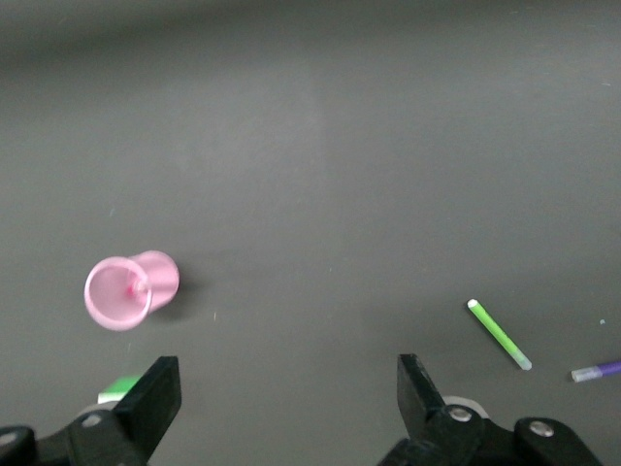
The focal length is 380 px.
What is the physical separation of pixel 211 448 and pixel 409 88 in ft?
2.07

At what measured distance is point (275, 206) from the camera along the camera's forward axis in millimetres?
561

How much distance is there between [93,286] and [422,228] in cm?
46.3

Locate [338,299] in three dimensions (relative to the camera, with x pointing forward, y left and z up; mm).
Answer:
(567, -37, -94)

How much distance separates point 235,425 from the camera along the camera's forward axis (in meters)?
0.59

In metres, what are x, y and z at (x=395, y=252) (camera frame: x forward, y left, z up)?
(0.556, -0.121, -0.023)

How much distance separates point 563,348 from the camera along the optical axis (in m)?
0.55

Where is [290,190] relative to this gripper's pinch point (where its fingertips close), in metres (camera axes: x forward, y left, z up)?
(0.394, 0.024, 0.131)

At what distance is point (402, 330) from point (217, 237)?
1.023 feet

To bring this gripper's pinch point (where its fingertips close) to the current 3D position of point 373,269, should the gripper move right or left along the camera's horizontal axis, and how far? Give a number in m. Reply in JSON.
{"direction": "right", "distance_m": 0.099}

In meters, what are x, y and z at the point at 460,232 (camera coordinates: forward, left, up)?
(0.548, -0.215, 0.007)

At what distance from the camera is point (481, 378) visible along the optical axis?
56.4cm

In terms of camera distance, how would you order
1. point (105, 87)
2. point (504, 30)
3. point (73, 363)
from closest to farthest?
point (504, 30) → point (105, 87) → point (73, 363)

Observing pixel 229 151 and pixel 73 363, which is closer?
pixel 229 151

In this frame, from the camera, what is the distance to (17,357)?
606 millimetres

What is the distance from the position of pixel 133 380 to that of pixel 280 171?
0.40 m

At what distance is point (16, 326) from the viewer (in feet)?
1.98

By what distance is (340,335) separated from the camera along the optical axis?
0.57 meters

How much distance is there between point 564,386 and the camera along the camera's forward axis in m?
0.56

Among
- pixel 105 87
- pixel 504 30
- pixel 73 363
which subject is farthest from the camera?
pixel 73 363

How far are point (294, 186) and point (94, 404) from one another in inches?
18.79

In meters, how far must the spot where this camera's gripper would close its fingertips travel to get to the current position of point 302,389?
0.45

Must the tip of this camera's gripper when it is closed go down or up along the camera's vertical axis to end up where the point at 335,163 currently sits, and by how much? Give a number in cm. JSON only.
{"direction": "up", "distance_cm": 17.0}

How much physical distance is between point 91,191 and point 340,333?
440 millimetres

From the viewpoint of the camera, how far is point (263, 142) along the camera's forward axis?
555 millimetres

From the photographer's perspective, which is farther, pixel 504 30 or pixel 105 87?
pixel 105 87
